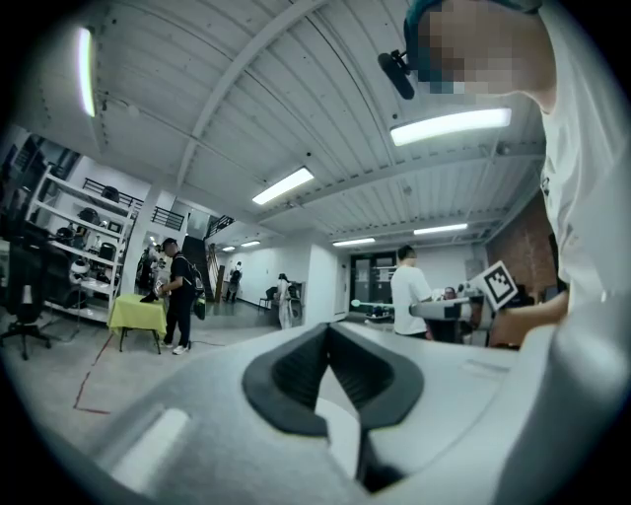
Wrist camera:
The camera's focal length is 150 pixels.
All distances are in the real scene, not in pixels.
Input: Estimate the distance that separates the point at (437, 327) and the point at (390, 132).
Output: Estimated: 5.2 feet.
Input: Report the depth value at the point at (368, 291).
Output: Roughly 17.5 feet.
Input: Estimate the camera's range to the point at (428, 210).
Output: 9.4 feet or so.
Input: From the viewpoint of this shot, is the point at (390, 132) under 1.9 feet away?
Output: nope
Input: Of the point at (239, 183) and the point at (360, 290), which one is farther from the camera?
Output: It would be the point at (360, 290).
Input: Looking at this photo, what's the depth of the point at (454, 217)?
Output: The camera is 9.3 feet from the point at (454, 217).
